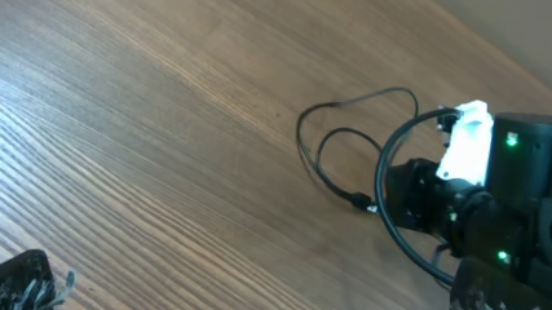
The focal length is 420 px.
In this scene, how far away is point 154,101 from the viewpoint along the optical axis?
16.47 inches

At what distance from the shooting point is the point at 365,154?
1.654 feet

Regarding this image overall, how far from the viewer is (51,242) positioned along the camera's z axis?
1.122ft

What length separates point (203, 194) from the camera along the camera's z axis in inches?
16.04

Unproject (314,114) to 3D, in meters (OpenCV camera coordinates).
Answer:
(0.045, -0.048, 0.494)

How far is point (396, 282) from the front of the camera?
1.517 ft

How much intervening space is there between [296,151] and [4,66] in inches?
11.80

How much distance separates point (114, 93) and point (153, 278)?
0.179 meters

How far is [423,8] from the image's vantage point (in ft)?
2.124

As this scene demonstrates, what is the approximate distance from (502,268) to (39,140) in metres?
0.386

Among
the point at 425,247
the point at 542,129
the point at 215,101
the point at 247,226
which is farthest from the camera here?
the point at 425,247

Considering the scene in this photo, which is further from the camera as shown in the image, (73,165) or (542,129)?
(73,165)

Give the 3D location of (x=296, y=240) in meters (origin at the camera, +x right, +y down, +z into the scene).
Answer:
(0.020, 0.086, 0.431)

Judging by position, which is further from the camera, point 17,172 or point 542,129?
point 17,172

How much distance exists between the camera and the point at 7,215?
0.335 meters

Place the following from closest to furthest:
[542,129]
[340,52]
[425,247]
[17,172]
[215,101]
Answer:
[542,129] < [17,172] < [215,101] < [425,247] < [340,52]

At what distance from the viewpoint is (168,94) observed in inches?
16.82

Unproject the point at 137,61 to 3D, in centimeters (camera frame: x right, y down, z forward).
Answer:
(-14.4, -9.8, 42.5)

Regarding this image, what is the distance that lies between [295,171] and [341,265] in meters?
0.108

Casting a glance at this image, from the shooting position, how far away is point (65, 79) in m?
0.388

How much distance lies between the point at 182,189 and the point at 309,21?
0.284 m

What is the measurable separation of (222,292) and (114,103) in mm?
206

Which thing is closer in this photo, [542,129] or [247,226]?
[542,129]
